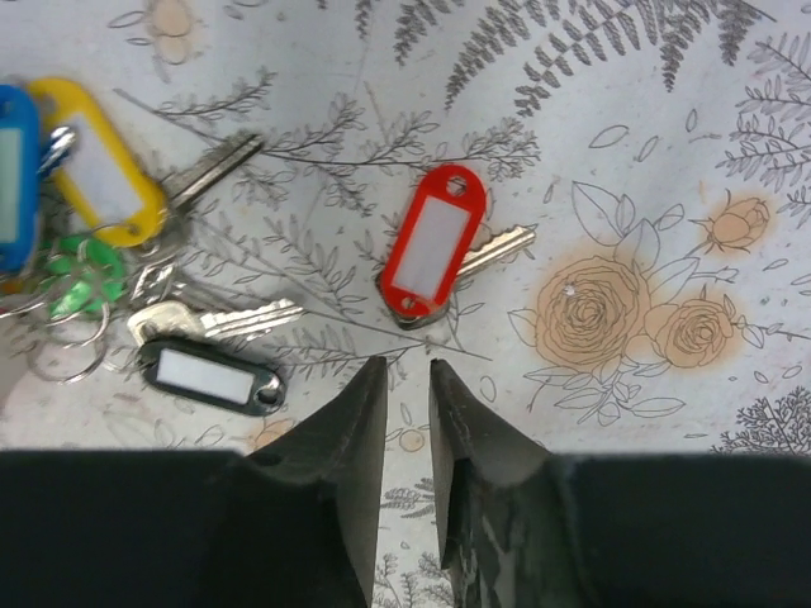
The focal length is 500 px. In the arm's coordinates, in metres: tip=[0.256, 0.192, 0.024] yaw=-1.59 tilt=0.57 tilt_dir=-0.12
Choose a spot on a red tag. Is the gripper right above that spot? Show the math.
Red tag: at (440, 224)
Where the gripper would land: (404, 347)
Error right in the picture ≈ 0.011 m
Error up in the picture ≈ 0.041 m
Picture right, in the arm's axes = (cos(yaw), sin(yaw)) = (cos(-1.59), sin(-1.59)) = (-0.019, -1.000)
Picture up, in the arm's axes = (-sin(yaw), cos(yaw)) = (1.000, -0.019)
Move = error right × picture right + error up × picture up = 0.011 × (-0.019, -1.000) + 0.041 × (1.000, -0.019) = (0.041, -0.012) m
Target = tip + move = (0.256, 0.192) + (0.041, -0.012) = (0.297, 0.180) m
Distance to move = √(0.041² + (-0.012)²) = 0.043 m
Lined up (within 0.02 m)? 0.043 ≥ 0.02, so no
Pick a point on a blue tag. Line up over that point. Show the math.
Blue tag: at (15, 190)
Where the gripper would land: (404, 347)
Error right in the picture ≈ -0.101 m
Error up in the picture ≈ 0.055 m
Picture right, in the arm's axes = (cos(yaw), sin(yaw)) = (cos(-1.59), sin(-1.59)) = (-0.019, -1.000)
Picture up, in the arm's axes = (-sin(yaw), cos(yaw)) = (1.000, -0.019)
Move = error right × picture right + error up × picture up = -0.101 × (-0.019, -1.000) + 0.055 × (1.000, -0.019) = (0.057, 0.100) m
Target = tip + move = (0.256, 0.192) + (0.057, 0.100) = (0.313, 0.292) m
Distance to move = √(0.057² + 0.100²) = 0.115 m
Already lined up (within 0.02 m)? 0.115 ≥ 0.02, so no
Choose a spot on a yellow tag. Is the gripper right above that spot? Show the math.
Yellow tag: at (103, 183)
Where the gripper would land: (404, 347)
Error right in the picture ≈ -0.085 m
Error up in the picture ≈ 0.055 m
Picture right, in the arm's axes = (cos(yaw), sin(yaw)) = (cos(-1.59), sin(-1.59)) = (-0.019, -1.000)
Picture up, in the arm's axes = (-sin(yaw), cos(yaw)) = (1.000, -0.019)
Move = error right × picture right + error up × picture up = -0.085 × (-0.019, -1.000) + 0.055 × (1.000, -0.019) = (0.057, 0.084) m
Target = tip + move = (0.256, 0.192) + (0.057, 0.084) = (0.313, 0.276) m
Distance to move = √(0.057² + 0.084²) = 0.102 m
Lined up (within 0.02 m)? 0.102 ≥ 0.02, so no
